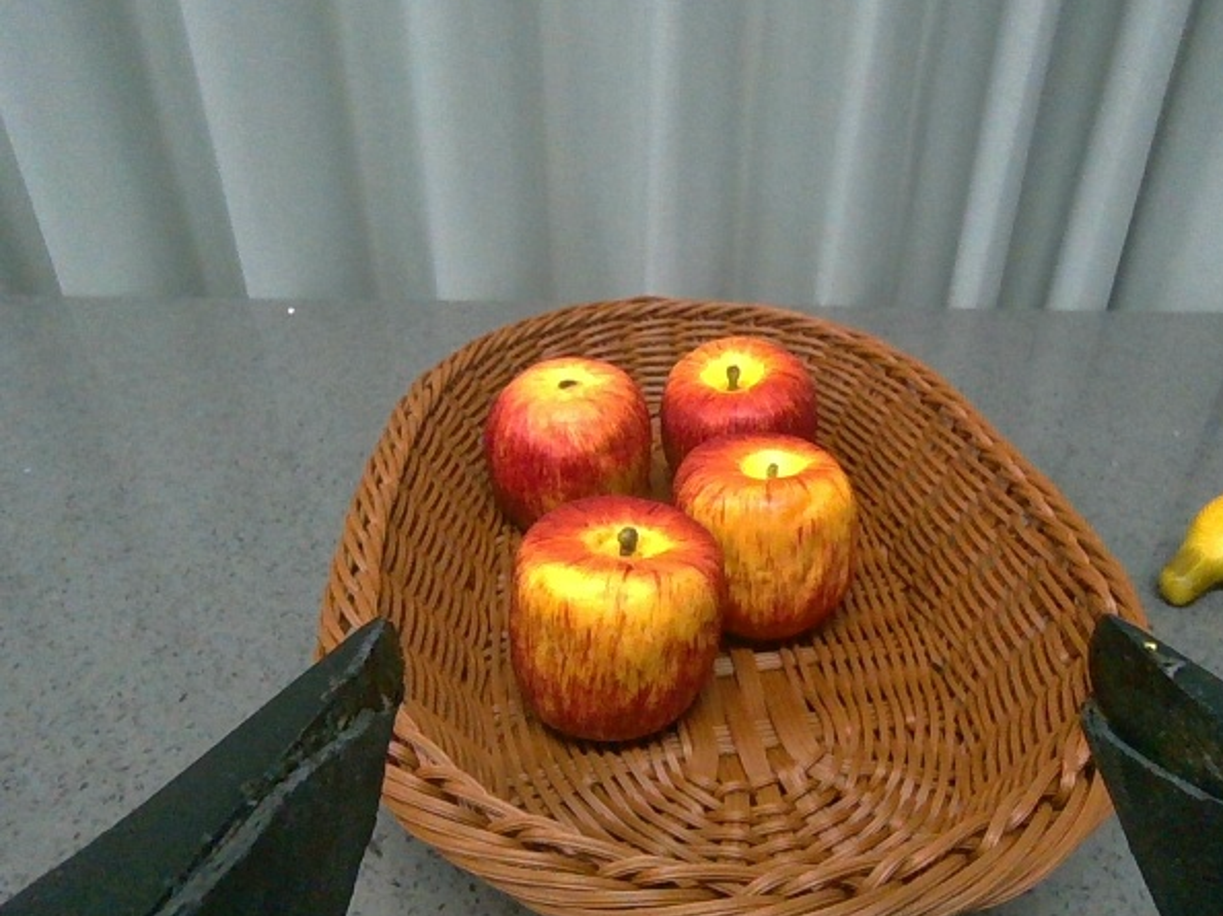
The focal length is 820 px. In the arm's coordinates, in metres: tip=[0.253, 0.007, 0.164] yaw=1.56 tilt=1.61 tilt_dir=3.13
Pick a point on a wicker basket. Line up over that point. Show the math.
Wicker basket: at (886, 772)
Going straight down, the gripper lands: below the picture
Error right in the picture ≈ 0.063 m
Error up in the picture ≈ 0.093 m
Picture right, in the arm's axes = (cos(yaw), sin(yaw)) = (cos(1.56), sin(1.56)) = (0.011, 1.000)
Picture up, in the arm's axes = (-sin(yaw), cos(yaw)) = (-1.000, 0.011)
Move = error right × picture right + error up × picture up = 0.063 × (0.011, 1.000) + 0.093 × (-1.000, 0.011) = (-0.092, 0.064) m
Goal = tip + move = (0.253, 0.007) + (-0.092, 0.064) = (0.161, 0.071) m
Distance to move = √((-0.092)² + 0.064²) = 0.112 m
Lined up to begin with (within 0.02 m)? 0.112 ≥ 0.02, so no
